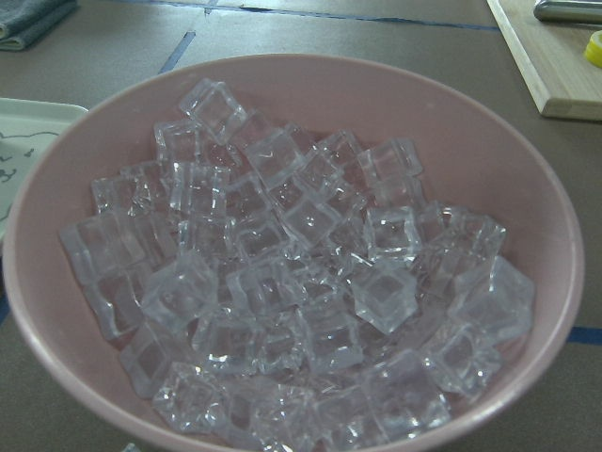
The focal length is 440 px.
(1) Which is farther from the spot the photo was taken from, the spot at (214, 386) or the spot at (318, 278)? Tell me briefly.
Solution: I'd go with the spot at (318, 278).
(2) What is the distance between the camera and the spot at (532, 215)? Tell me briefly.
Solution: About 18.8 centimeters.
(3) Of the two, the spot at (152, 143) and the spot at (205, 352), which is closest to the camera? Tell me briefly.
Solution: The spot at (205, 352) sits closer.
